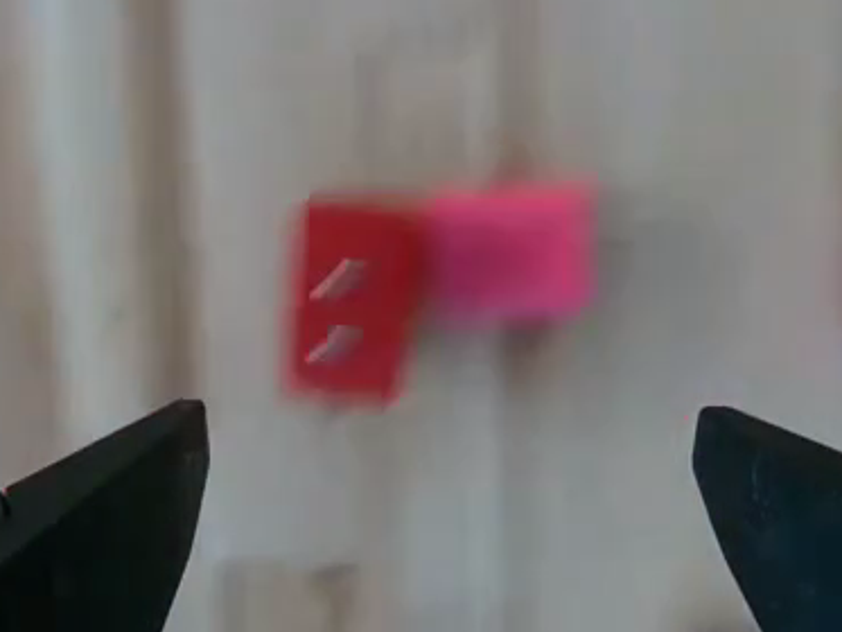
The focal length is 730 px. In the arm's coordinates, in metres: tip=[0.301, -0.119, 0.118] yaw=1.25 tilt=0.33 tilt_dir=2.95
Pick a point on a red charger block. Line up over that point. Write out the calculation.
Red charger block: at (353, 332)
Going straight down, the gripper lands at: (437, 379)
Gap right in the image ≈ -0.020 m
Gap up in the image ≈ 0.016 m
Image right, in the arm's axes = (cos(yaw), sin(yaw)) = (cos(1.25), sin(1.25)) = (0.315, 0.949)
Image up, in the arm's axes = (-sin(yaw), cos(yaw)) = (-0.949, 0.315)
Move = gap right × image right + gap up × image up = -0.020 × (0.315, 0.949) + 0.016 × (-0.949, 0.315) = (-0.021, -0.014) m
Target = tip + move = (0.301, -0.119) + (-0.021, -0.014) = (0.280, -0.133) m
Length of the move = √((-0.021)² + (-0.014)²) = 0.025 m
Lined up to begin with (within 0.02 m)? 0.025 ≥ 0.02, so no
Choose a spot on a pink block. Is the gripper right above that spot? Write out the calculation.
Pink block: at (506, 251)
Going straight down, the gripper lands at: (437, 379)
Gap right in the image ≈ 0.016 m
Gap up in the image ≈ 0.035 m
Image right, in the arm's axes = (cos(yaw), sin(yaw)) = (cos(1.25), sin(1.25)) = (0.315, 0.949)
Image up, in the arm's axes = (-sin(yaw), cos(yaw)) = (-0.949, 0.315)
Move = gap right × image right + gap up × image up = 0.016 × (0.315, 0.949) + 0.035 × (-0.949, 0.315) = (-0.028, 0.026) m
Target = tip + move = (0.301, -0.119) + (-0.028, 0.026) = (0.273, -0.093) m
Length of the move = √((-0.028)² + 0.026²) = 0.038 m
Lined up (within 0.02 m)? 0.038 ≥ 0.02, so no
